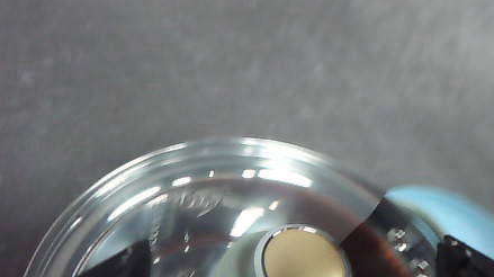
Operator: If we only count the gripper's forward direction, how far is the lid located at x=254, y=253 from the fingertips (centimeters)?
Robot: 8.1 cm
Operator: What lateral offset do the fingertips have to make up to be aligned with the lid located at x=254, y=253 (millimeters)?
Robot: left 18 mm
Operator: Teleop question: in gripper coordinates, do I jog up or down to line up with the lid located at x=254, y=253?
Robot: down
